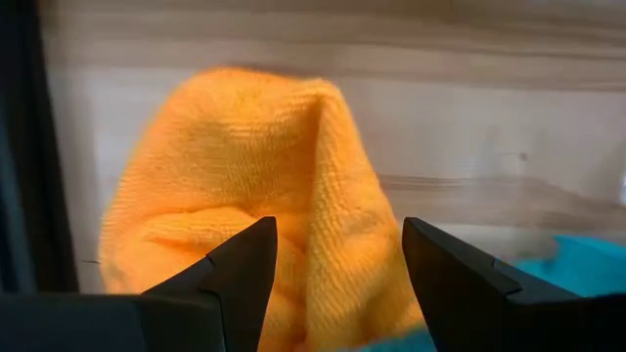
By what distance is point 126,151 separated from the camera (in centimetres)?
13.9

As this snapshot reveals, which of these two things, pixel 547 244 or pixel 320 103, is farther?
pixel 547 244

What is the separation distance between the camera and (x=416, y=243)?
0.309 feet

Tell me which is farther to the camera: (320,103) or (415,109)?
(415,109)

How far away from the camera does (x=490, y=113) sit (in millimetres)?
131

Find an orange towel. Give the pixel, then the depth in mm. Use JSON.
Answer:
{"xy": [264, 167], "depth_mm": 121}

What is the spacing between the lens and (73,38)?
0.128 meters

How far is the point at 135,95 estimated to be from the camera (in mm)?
133

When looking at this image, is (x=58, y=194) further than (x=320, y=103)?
Yes

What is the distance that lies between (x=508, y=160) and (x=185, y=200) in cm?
13.7

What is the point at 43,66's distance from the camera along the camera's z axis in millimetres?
129

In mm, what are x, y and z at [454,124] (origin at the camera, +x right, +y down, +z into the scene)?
(59, -23, 133)

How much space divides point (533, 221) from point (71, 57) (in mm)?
211

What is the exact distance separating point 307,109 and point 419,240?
57mm

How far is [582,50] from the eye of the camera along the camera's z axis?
0.125 m

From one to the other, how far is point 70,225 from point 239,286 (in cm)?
12.8

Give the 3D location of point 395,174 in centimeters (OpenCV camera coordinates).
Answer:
(3.5, -0.2, 13.9)

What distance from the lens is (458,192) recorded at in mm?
140
